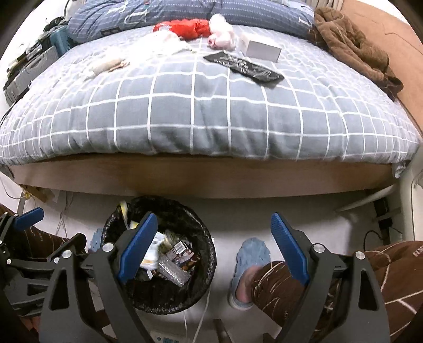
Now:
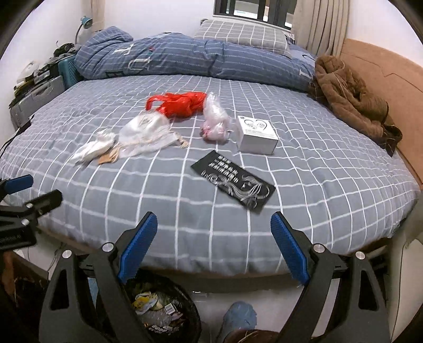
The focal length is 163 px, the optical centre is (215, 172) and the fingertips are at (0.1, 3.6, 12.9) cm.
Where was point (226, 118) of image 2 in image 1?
[231, 31]
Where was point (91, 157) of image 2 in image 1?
[101, 69]
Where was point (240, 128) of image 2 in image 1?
[245, 39]
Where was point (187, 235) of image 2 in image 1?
[204, 102]
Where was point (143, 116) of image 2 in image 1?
[152, 34]
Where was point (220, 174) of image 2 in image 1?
[231, 62]
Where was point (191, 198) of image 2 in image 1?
[206, 74]
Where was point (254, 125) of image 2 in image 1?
[258, 37]
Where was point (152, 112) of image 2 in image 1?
[161, 30]
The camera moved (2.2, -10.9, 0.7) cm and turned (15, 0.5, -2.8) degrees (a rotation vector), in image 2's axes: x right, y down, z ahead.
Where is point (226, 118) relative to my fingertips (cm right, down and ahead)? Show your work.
In image 1: (231, 31)
Lens distortion: too large to triangulate
Depth by eye ~ 28.3 cm
Right of the camera ~ 2.0 cm
Down from the camera ~ -9.7 cm
Offset = (right, down, depth) - fingertips = (2.0, -9.7, 28.3) - (0.1, 3.6, 12.9) = (1.9, -13.3, 15.4) cm
Between the fingers? no
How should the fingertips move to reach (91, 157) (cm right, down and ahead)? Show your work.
In image 1: (101, 69)
Lens distortion: too large to triangulate
Depth by eye ~ 22.4 cm
Right of the camera ~ -21.7 cm
Down from the camera ~ -2.5 cm
Offset = (right, down, depth) - fingertips = (-21.7, -2.5, 22.4) - (0.1, 3.6, 12.9) = (-21.8, -6.1, 9.5) cm
Between the fingers? no
